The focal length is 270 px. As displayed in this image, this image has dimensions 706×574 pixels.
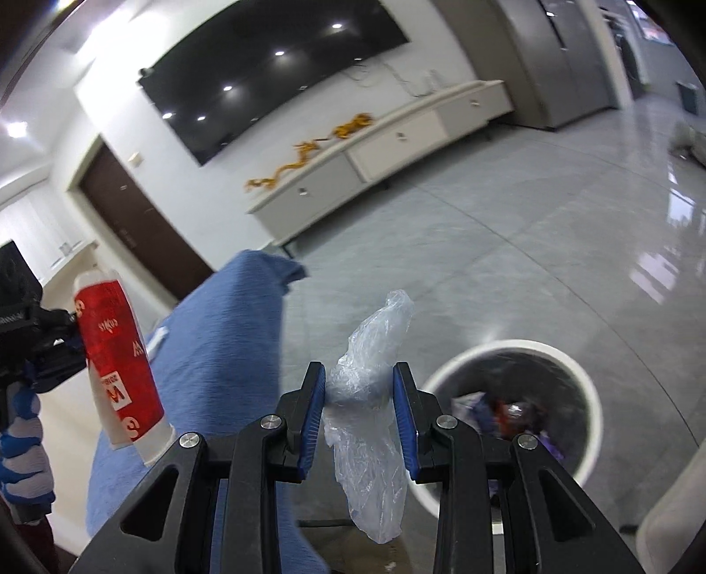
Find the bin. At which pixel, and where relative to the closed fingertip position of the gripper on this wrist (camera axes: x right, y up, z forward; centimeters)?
[508, 349], offset (19.7, -2.7, 18.9)

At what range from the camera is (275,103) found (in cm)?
124.9

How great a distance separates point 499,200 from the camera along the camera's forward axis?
0.959 metres

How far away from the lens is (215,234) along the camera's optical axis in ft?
5.634

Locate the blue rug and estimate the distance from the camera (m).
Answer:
(221, 353), 0.292 m

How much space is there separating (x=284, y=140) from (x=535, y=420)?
1793mm

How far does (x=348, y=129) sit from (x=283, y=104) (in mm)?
454

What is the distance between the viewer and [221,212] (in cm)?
163.2

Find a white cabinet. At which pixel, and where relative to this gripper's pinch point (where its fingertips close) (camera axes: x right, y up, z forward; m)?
(375, 150), offset (0.098, 0.875, 1.227)

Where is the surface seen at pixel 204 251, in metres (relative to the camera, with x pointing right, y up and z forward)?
(-1.138, 0.366, 1.772)

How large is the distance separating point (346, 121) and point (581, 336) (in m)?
1.673

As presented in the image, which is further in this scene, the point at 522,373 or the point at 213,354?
the point at 522,373

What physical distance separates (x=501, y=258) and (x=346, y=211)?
113.3 cm

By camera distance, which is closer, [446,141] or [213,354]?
[213,354]

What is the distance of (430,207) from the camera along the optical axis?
3.909ft

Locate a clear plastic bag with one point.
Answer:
[366,389]

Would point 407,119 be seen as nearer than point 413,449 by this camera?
No

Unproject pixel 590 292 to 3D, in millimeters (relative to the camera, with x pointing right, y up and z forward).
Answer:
(601, 24, 514)

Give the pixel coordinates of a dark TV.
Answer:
(265, 66)

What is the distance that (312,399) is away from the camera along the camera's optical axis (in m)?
0.091

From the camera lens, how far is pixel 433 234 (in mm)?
1035

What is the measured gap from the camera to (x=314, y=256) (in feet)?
4.775

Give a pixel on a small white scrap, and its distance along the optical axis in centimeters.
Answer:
(160, 337), 46.1 centimeters
